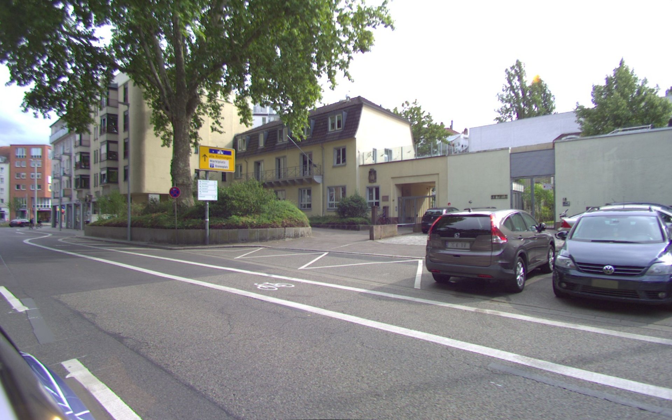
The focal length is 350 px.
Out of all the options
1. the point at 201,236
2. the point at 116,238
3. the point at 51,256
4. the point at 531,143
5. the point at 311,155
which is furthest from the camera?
the point at 531,143

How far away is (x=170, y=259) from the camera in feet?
44.2

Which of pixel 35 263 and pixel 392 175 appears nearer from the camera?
pixel 35 263

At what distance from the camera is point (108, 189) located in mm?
35276

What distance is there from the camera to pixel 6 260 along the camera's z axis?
1338 centimetres

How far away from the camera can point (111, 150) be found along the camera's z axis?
35191 millimetres

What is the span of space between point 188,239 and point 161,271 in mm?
8263

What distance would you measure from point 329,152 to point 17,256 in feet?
70.8

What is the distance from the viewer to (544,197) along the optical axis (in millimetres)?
28526

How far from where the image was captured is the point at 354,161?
28799 mm

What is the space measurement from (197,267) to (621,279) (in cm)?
1048

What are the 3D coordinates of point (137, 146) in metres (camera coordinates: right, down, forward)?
(-18.17, -5.72, 32.77)

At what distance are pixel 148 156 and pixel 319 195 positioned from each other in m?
17.1

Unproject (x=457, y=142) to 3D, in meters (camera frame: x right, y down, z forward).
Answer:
(21.49, -10.95, 59.35)

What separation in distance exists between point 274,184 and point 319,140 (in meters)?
6.31

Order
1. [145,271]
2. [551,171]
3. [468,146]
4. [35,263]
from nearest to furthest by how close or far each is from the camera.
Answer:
[145,271]
[35,263]
[551,171]
[468,146]

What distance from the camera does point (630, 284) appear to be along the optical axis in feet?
17.1

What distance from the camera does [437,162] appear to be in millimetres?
24463

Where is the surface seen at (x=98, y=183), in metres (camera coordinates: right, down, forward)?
(-26.21, -2.82, 39.40)

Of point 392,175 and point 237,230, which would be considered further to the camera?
point 392,175

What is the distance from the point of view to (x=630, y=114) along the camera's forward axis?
25.7 m

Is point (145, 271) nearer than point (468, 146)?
Yes

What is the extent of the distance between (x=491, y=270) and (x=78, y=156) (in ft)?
160
